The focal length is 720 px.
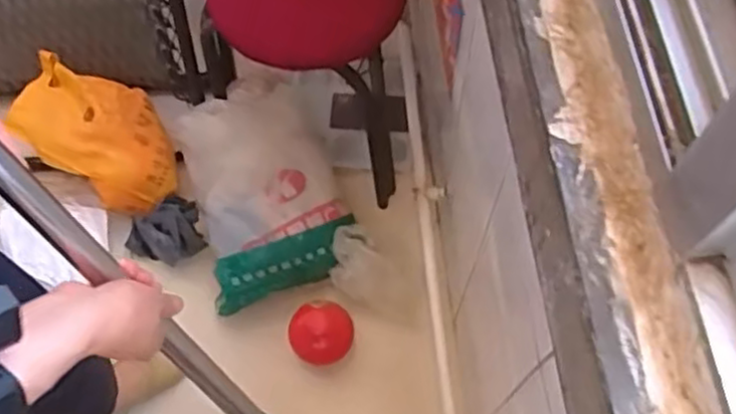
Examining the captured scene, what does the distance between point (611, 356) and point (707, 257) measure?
1.93 inches

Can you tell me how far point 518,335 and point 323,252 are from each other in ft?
1.179

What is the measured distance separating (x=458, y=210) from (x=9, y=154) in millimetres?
904

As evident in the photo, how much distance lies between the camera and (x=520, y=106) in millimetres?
349

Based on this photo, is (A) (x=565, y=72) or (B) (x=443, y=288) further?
(B) (x=443, y=288)

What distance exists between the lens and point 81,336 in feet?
1.496

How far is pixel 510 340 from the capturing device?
3.918 ft

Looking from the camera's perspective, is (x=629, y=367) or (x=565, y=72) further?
(x=565, y=72)

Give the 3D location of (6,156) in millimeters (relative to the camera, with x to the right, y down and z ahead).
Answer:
(-234, -33, 464)

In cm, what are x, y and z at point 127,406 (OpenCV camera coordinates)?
(-41.5, 34.4, 123.4)

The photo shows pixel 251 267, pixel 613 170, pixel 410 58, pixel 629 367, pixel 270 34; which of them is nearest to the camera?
pixel 629 367

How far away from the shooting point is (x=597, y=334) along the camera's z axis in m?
0.268

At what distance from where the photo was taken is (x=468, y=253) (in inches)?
49.72

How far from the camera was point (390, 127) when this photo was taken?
1.425 m

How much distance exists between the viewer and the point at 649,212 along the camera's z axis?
0.276m

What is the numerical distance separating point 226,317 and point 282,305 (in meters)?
0.100

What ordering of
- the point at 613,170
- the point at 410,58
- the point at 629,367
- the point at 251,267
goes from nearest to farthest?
1. the point at 629,367
2. the point at 613,170
3. the point at 251,267
4. the point at 410,58

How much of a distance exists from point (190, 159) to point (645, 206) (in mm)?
1053

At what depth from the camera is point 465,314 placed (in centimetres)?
125.1

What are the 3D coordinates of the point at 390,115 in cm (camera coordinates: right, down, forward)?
(4.5, -18.4, 143.0)

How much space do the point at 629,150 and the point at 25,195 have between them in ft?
1.279

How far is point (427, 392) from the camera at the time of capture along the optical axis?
1243 mm

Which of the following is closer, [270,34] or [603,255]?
[603,255]
